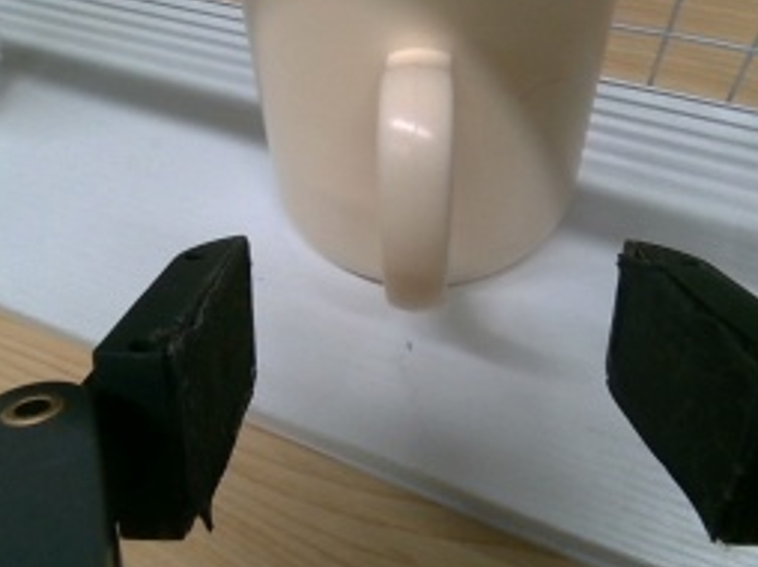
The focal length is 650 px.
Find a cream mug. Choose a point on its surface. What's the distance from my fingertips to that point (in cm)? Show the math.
Where the fingertips would meet: pixel (432, 303), depth ≈ 11.2 cm
Cream mug: pixel (428, 10), depth ≈ 10.8 cm
Forward = object depth - fingertip depth = 10.8 - 11.2 = -0.4 cm
Right of the fingertips ≈ -0.1 cm
Down from the fingertips ≈ -4.9 cm
Total distance = √(forward² + right² + down²) = √((-0.4)² + (-0.1)² + (-4.9)²) = 4.9 cm
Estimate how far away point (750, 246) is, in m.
0.177
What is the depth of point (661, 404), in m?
0.089
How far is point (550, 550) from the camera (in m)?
0.146
